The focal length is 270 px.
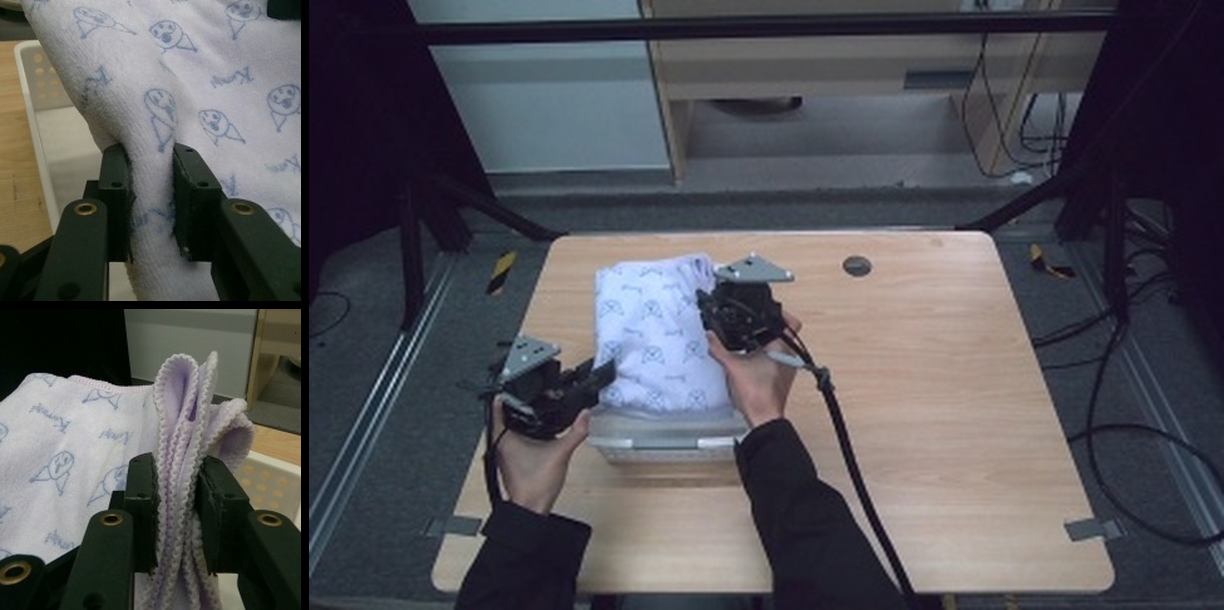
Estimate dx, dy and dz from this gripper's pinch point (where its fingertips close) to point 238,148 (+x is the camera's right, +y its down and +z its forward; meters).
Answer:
(0.045, -0.008, 0.024)

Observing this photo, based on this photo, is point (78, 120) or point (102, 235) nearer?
point (102, 235)

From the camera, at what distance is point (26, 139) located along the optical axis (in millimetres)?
285

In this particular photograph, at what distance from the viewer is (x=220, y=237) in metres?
0.077

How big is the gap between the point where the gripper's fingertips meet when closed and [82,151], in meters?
0.189

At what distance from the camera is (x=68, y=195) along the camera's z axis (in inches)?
9.86

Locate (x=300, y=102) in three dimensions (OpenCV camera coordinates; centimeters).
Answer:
(8.4, -2.7, 16.4)

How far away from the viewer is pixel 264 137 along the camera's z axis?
0.485 ft

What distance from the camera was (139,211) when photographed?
0.090m

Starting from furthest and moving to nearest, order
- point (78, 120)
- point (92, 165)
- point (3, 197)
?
point (78, 120) > point (92, 165) > point (3, 197)

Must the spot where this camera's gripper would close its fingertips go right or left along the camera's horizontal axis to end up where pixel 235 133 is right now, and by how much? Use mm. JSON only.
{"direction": "right", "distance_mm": 45}

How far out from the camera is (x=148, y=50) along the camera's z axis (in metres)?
0.112

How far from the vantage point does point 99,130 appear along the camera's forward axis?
0.341 feet

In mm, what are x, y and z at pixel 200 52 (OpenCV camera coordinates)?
(28, -57, 161)

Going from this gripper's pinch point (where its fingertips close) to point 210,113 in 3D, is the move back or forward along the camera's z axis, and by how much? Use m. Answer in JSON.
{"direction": "forward", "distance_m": 0.027}

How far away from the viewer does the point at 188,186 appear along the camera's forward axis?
0.079m

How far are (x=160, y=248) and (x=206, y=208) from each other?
22 mm

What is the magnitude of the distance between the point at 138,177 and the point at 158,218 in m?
0.015

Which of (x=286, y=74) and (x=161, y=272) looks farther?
(x=286, y=74)

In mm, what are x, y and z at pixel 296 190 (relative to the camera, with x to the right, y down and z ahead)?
(68, 19, 135)

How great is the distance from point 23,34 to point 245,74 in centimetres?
165.5

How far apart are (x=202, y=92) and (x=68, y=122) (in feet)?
0.678

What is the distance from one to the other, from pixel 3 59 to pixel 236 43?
34.3cm

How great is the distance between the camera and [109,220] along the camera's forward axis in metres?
0.077

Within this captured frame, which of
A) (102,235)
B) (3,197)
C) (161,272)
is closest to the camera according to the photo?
(102,235)

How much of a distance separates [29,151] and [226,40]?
215 millimetres

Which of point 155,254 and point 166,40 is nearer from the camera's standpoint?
point 155,254
